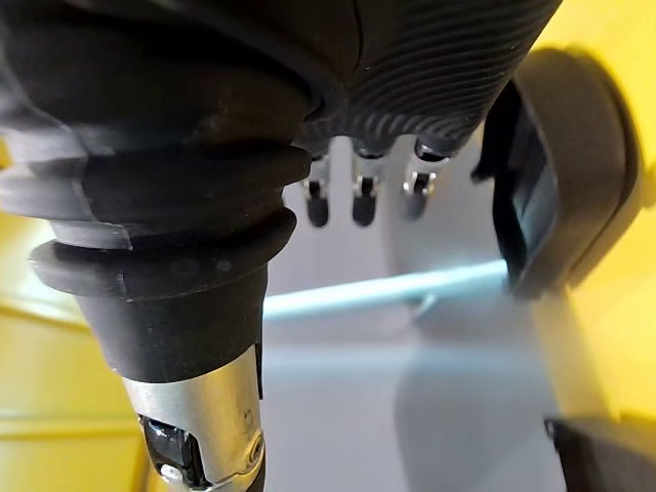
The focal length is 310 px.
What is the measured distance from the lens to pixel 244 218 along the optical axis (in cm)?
6.3

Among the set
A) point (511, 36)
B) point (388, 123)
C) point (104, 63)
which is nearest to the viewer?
point (104, 63)

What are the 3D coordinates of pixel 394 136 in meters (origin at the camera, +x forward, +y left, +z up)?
(0.099, -0.024, 0.039)

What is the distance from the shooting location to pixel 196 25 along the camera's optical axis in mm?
41

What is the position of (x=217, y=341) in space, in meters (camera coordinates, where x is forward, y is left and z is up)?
(0.073, 0.024, -0.020)

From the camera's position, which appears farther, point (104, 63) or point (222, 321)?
point (222, 321)

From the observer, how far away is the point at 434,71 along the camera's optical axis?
7.1 cm

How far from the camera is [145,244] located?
57 millimetres

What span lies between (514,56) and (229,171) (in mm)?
69

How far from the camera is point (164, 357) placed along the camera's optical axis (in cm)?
7.0

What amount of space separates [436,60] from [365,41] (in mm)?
20

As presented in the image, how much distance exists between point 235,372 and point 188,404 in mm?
13

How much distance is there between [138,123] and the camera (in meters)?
0.04

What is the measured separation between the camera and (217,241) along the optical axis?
6.1 centimetres

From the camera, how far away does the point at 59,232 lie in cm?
5.5

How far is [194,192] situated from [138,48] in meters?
0.02

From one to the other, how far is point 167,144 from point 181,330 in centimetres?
3.9

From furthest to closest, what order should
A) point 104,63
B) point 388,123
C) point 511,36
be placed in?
point 388,123, point 511,36, point 104,63

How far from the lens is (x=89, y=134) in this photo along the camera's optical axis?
44 millimetres

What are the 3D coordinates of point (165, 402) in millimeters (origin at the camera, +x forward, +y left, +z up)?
(76, 38, -35)

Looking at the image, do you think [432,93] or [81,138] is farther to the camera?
[432,93]

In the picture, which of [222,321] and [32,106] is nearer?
[32,106]
